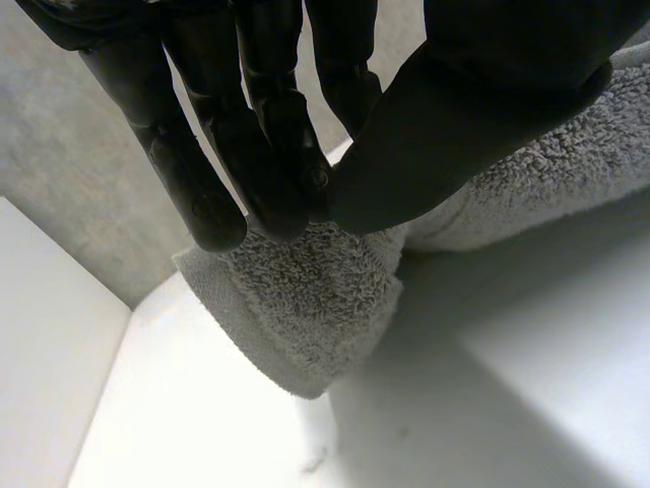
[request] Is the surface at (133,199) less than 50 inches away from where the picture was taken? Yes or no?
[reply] Yes.
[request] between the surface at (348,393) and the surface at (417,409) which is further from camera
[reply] The surface at (348,393).
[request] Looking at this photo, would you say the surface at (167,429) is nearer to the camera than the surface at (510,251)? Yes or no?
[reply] No.
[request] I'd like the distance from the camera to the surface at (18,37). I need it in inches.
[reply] About 22.5 inches.
